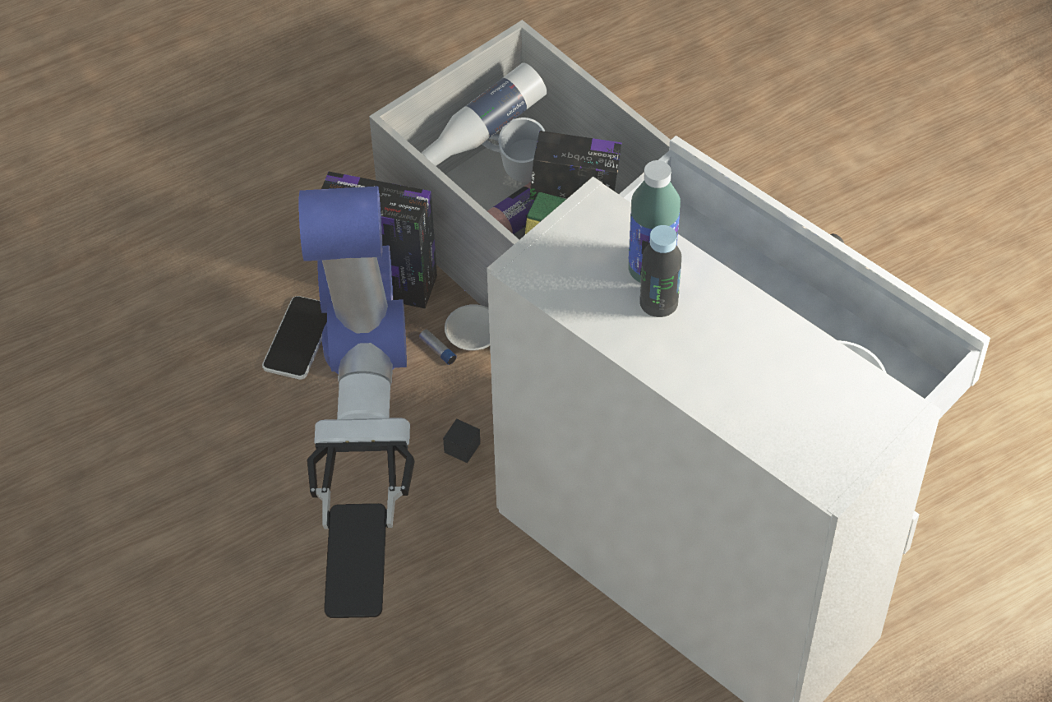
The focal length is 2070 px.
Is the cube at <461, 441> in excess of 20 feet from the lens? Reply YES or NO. NO
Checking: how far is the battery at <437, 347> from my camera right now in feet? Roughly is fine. 10 feet
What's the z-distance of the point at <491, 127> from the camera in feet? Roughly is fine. 10 feet
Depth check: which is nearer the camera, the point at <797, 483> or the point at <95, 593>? The point at <797, 483>
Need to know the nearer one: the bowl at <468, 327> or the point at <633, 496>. The point at <633, 496>
